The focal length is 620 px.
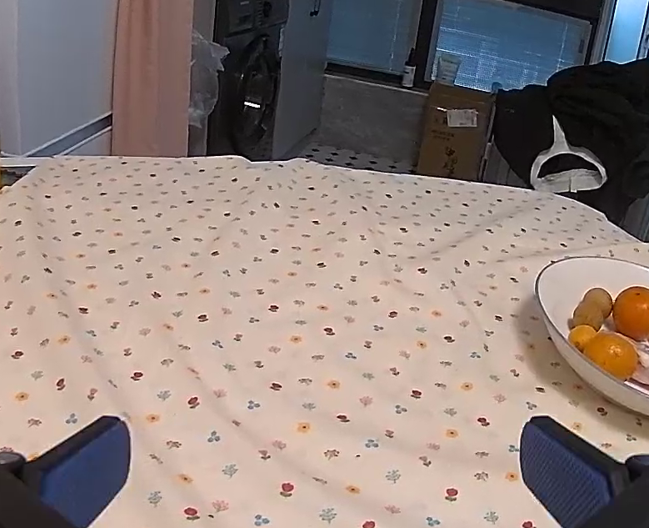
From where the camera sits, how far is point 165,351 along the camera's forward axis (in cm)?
39.0

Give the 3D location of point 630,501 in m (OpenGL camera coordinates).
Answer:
(0.045, -0.034, -0.078)

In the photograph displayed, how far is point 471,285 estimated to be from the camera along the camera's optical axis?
1.698 ft

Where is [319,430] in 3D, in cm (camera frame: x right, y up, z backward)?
(-0.3, -9.5, -34.7)

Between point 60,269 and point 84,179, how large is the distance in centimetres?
18.7

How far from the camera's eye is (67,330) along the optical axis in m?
0.377

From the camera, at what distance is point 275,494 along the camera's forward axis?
0.985ft

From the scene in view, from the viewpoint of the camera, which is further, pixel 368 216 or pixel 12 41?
pixel 12 41

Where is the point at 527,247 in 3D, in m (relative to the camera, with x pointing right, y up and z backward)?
(0.205, 0.017, -0.606)

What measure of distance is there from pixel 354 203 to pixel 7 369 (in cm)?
37.3

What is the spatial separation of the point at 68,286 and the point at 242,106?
1.671 metres

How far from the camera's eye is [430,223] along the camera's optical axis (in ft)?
2.049

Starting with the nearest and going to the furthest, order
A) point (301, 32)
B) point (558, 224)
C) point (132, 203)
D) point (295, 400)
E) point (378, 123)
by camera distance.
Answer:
point (295, 400)
point (132, 203)
point (558, 224)
point (301, 32)
point (378, 123)

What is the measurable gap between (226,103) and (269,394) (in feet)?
5.388

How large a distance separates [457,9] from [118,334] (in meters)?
2.796

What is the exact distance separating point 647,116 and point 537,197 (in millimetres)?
783

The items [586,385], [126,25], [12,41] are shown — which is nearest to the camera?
[586,385]

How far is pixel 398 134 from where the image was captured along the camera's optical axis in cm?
297.0

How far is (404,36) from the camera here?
9.480 feet

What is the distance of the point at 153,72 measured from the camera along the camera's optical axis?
1.356 metres

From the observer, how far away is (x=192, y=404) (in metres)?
0.350

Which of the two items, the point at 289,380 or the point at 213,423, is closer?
the point at 213,423

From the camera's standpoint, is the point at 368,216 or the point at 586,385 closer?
the point at 586,385
